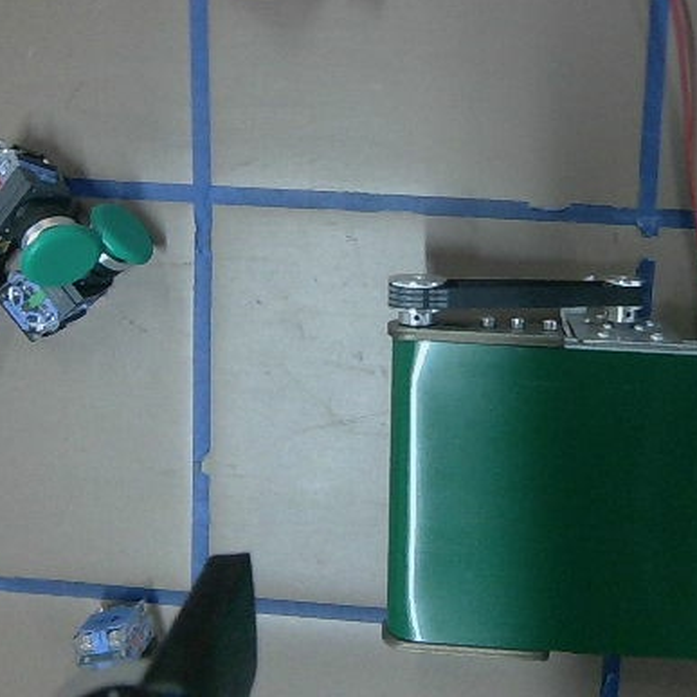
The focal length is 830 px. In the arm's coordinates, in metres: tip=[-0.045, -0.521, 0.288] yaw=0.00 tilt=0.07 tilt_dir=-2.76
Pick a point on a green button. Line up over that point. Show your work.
Green button: pixel (126, 238)
Where the gripper would land: (494, 326)
Offset right in the image ≈ -0.191 m
Offset up in the image ≈ 0.037 m
Image right, in the arm's axes = (cos(yaw), sin(yaw)) = (cos(0.00), sin(0.00)) = (1.000, 0.000)
Image up, in the arm's axes = (-sin(yaw), cos(yaw)) = (0.000, 1.000)
Move = offset right * image right + offset up * image up = -0.191 * (1.000, 0.000) + 0.037 * (0.000, 1.000) = (-0.191, 0.037) m
Goal = tip + move = (-0.045, -0.521) + (-0.191, 0.037) = (-0.236, -0.484) m
Distance to move = sqrt((-0.191)^2 + 0.037^2) = 0.195 m
Lined up before the move (within 0.02 m)? 0.195 >= 0.02, so no
